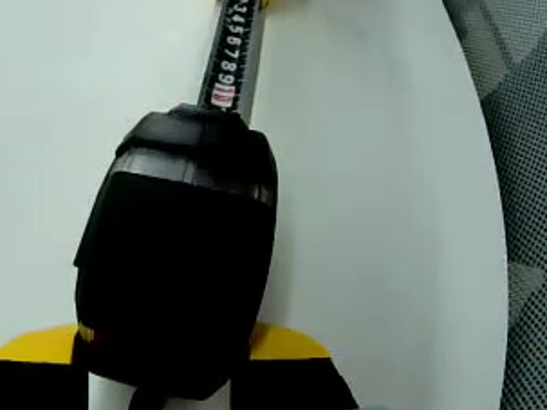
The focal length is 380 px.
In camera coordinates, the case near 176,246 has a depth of 7.5 centimeters.
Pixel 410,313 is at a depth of 18.1 centimeters.
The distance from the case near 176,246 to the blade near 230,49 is 16.0 centimeters.
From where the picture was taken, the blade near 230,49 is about 20.3 centimeters away.
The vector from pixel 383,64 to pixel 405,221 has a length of 11.1 centimeters.
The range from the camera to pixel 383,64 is 24.3 centimeters.
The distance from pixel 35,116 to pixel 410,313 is 22.3 centimeters.
